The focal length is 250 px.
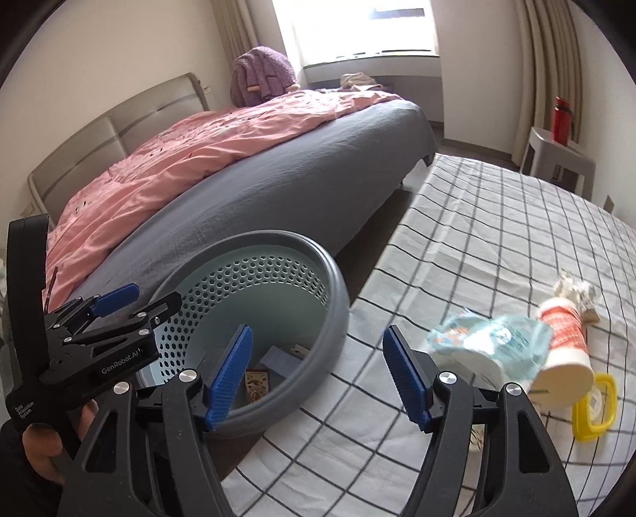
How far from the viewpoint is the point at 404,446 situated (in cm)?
13.6

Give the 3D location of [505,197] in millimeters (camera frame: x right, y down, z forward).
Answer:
(320, -118, 316)

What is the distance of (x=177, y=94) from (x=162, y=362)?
2447 mm

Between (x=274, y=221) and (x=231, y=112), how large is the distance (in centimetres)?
153.4

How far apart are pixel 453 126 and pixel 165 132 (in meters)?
2.345

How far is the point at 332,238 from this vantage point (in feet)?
1.979

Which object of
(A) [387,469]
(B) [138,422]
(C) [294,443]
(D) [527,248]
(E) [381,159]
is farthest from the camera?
(E) [381,159]

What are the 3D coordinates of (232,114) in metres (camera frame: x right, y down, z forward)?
(-0.544, -0.966, 1.271)

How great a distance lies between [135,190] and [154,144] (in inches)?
57.70

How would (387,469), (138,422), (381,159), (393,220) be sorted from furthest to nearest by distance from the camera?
1. (393,220)
2. (381,159)
3. (387,469)
4. (138,422)

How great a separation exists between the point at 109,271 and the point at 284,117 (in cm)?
58.4

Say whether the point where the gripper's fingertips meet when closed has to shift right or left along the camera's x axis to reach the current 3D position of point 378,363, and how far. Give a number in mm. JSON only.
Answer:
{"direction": "right", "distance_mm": 49}

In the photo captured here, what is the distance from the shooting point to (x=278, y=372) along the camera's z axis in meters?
0.409

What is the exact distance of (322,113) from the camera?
0.619m

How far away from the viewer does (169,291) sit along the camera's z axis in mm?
301

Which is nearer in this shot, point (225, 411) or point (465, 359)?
point (225, 411)

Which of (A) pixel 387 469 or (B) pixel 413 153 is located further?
(B) pixel 413 153

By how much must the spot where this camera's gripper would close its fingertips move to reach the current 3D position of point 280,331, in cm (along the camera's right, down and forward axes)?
(-7.2, 8.6, 32.0)

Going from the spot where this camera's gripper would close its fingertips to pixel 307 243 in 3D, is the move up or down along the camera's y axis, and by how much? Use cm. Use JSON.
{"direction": "up", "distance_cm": 6.4}

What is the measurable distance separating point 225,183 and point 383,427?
18.92 inches

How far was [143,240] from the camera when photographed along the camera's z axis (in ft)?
1.207

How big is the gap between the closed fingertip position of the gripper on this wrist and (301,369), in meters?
0.062

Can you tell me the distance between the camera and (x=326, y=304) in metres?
0.318

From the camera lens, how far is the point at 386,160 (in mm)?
713

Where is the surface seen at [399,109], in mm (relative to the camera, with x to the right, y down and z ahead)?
(319, -614, 775)

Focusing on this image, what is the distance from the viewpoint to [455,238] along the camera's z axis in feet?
0.886
